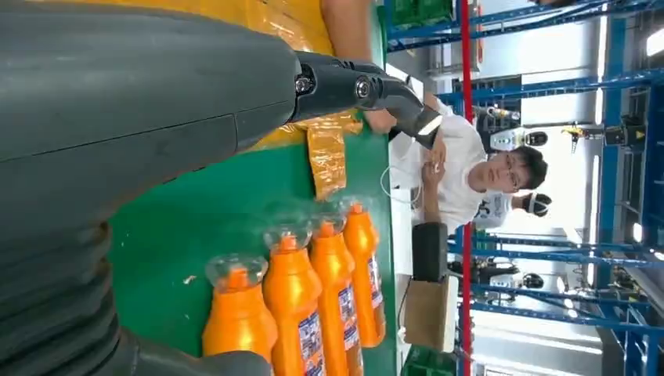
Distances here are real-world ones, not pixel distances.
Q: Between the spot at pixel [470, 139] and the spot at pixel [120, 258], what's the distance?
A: 135.9 cm.
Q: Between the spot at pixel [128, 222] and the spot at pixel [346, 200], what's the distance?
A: 43.3 cm.
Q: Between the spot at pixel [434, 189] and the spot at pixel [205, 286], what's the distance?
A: 114.4 cm.
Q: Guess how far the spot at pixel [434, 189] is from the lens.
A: 136.1 cm.
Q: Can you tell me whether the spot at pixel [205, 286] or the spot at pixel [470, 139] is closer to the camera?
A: The spot at pixel [205, 286].
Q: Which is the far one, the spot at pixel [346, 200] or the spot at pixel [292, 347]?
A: The spot at pixel [346, 200].
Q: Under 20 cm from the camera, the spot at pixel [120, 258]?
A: No.
